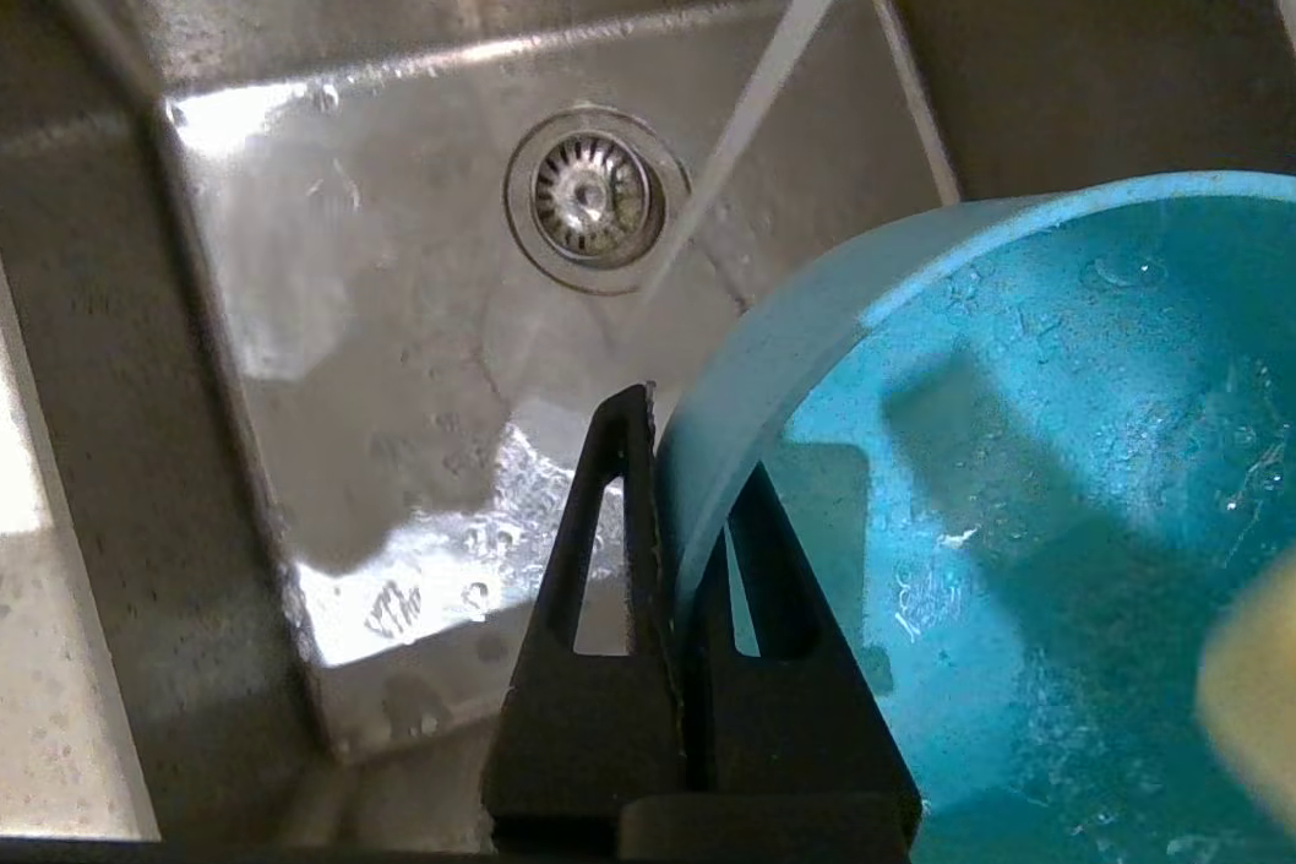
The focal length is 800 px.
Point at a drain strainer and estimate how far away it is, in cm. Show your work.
Pixel: (597, 179)
Endpoints: (513, 156), (659, 234)
Apparent size = sqrt((659 - 513)^2 + (234 - 156)^2) = 166 px
Actual size ≈ 9.8 cm
Distance from the camera = focal length * actual size / apparent size = 800 * 9.8 / 166 = 47.2 cm
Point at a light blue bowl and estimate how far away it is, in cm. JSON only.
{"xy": [1038, 394], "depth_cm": 14.9}
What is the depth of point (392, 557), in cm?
43.1
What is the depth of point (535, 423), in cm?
45.8
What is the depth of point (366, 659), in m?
0.42
